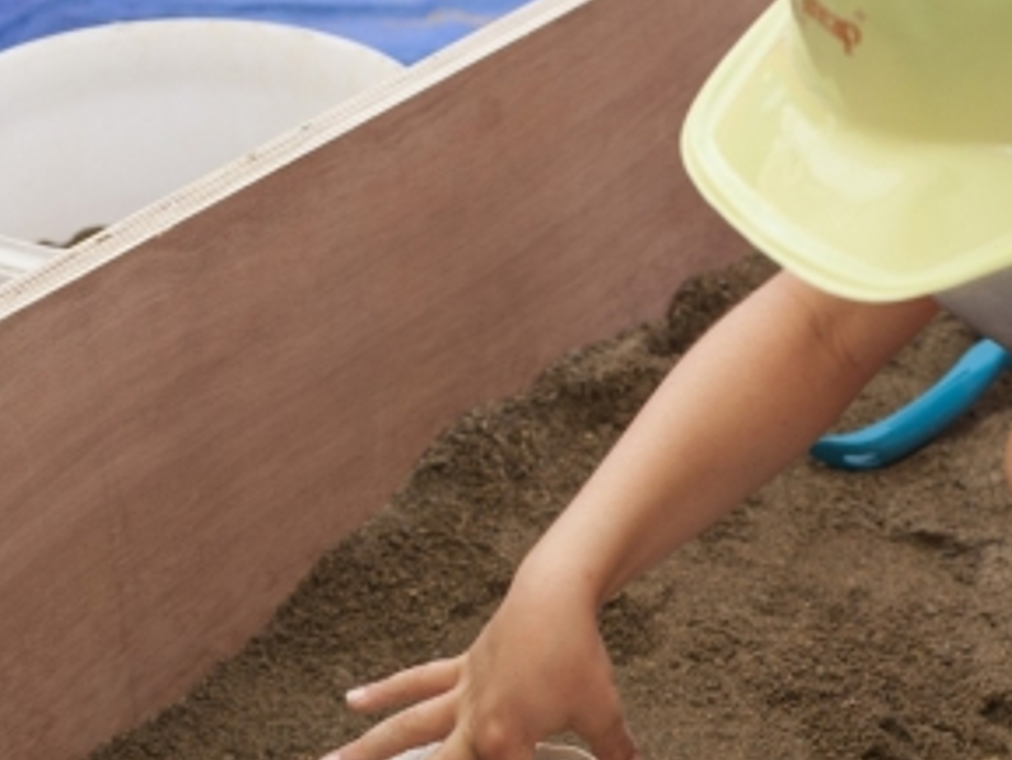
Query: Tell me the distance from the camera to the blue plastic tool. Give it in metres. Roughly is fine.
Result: 1.6m
